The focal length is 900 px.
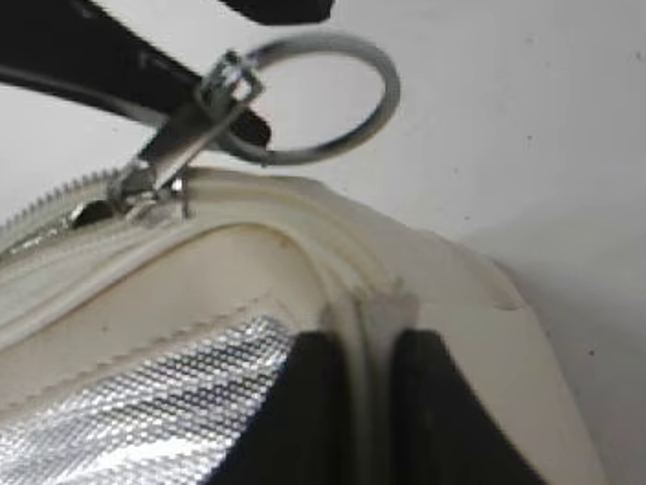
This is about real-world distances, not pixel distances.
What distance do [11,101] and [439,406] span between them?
0.868ft

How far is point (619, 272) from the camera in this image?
0.743ft

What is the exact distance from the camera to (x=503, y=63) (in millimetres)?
241

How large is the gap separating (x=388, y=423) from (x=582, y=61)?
0.155m

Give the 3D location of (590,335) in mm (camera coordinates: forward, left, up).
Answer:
(229, -69, -24)

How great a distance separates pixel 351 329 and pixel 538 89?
142 millimetres

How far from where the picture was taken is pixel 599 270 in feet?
0.751

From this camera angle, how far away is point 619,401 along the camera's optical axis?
22.6 cm

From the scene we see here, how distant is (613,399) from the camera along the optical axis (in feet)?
0.743

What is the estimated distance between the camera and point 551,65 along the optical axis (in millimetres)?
236

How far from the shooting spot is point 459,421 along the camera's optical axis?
0.304 ft

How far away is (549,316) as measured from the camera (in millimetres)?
234

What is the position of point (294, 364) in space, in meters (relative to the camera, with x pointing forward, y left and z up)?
(0.107, 0.003, -0.014)

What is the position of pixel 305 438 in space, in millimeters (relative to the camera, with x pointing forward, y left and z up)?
(91, 2, -19)

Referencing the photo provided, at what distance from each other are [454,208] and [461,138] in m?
0.019

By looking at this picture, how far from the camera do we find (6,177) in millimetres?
320

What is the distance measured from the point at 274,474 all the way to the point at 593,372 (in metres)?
0.162
